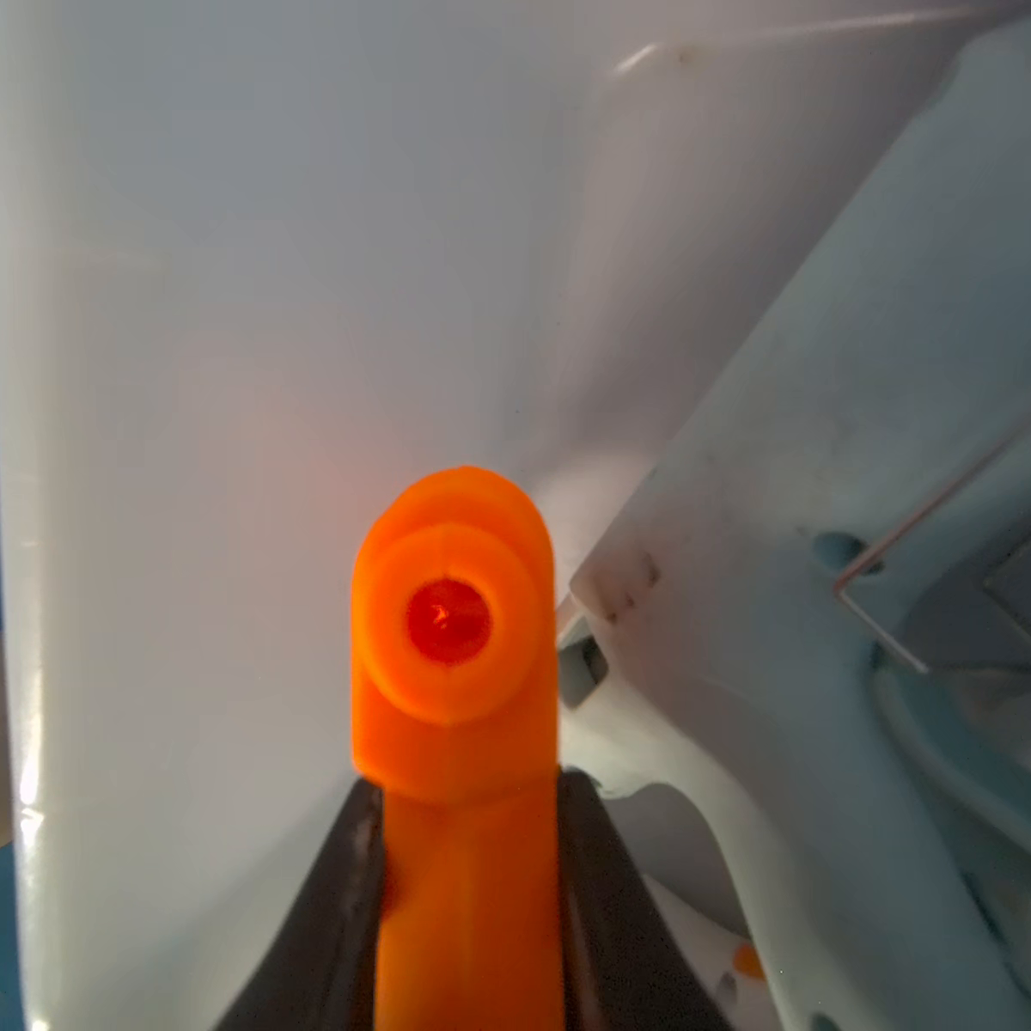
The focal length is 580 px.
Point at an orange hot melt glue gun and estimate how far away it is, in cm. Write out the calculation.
Position in the image: (453, 624)
Edge pixels: (354, 753), (557, 748)
Apparent span = sqrt((557 - 354)**2 + (753 - 748)**2) = 203 px
Real span ~ 2.5 cm
Depth = focal length * real span / apparent span = 580 * 2.5 / 203 = 7.1 cm
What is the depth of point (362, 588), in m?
0.073
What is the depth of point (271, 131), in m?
0.097
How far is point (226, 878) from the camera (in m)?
0.161
